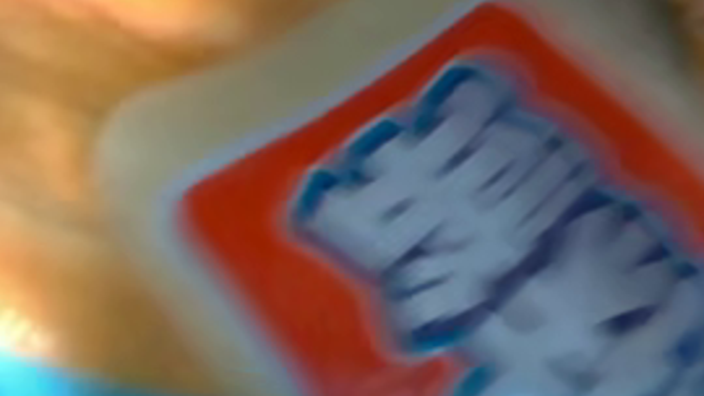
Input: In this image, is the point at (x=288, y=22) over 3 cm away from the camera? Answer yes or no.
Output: Yes.
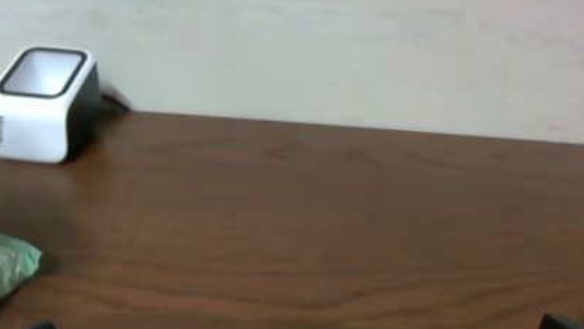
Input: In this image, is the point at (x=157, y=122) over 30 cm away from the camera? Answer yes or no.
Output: Yes.
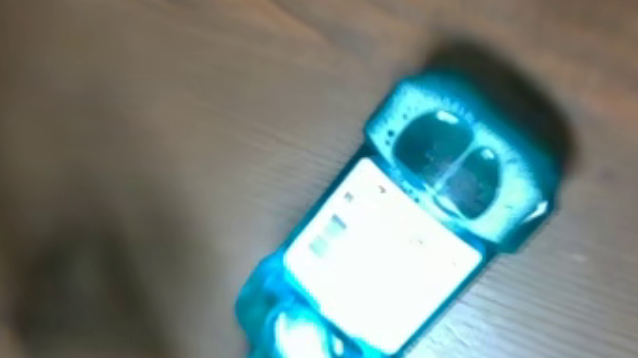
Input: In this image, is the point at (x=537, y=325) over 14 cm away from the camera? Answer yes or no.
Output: Yes.
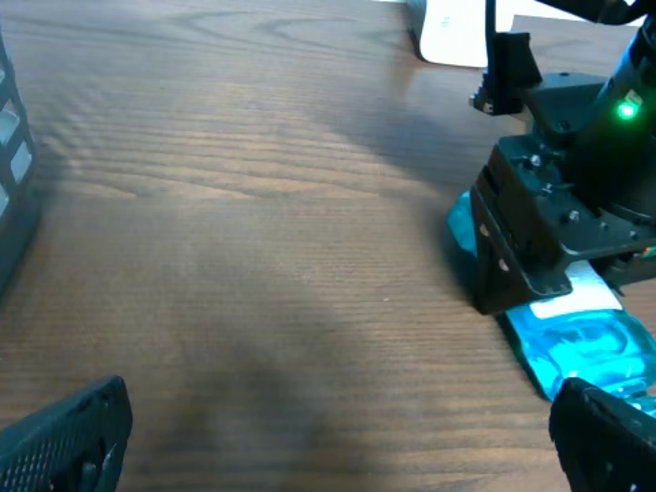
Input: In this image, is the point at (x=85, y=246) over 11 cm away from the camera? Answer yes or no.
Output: Yes.
